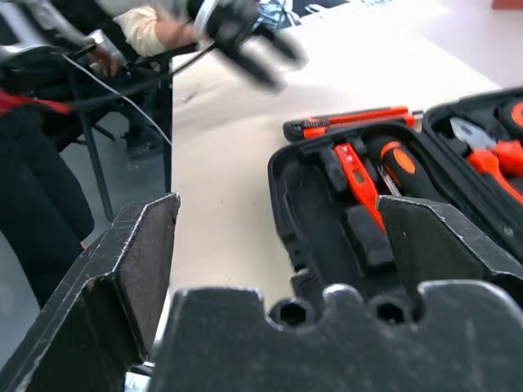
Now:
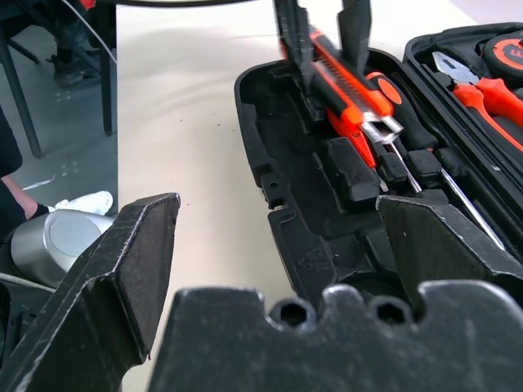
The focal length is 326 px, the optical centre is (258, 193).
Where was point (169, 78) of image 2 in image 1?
[215, 158]
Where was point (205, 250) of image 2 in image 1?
hidden
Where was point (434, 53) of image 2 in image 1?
[451, 120]
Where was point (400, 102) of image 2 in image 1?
[413, 171]
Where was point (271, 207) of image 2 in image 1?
[296, 271]
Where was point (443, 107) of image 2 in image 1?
[458, 172]
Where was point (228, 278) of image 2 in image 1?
hidden
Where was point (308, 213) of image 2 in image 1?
[331, 276]
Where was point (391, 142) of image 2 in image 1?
hidden
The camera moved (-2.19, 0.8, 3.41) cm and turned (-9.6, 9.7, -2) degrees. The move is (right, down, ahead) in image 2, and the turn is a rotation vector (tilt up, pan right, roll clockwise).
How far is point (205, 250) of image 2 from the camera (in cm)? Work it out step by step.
Same point in image 1: hidden, so can't triangulate
Depth ≈ 20.8 cm
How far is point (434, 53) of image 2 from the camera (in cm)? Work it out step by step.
Same point in image 1: (451, 120)
Lens distortion: small
Without the rotation = (451, 120) rotated by (9.6, -9.7, 2) degrees = (393, 74)
Parallax in x = 393 - 434 = -41 px
Pixels from centre = 393 - 258 = 135 px
Depth = (focal length * move right - pixels from centre * move ahead) / parallax = (326 * (-2.19) - 135 * 3.41) / (-41) = (-713.94 - 460.35) / (-41) = -1174.29 / (-41) = 28.6 cm
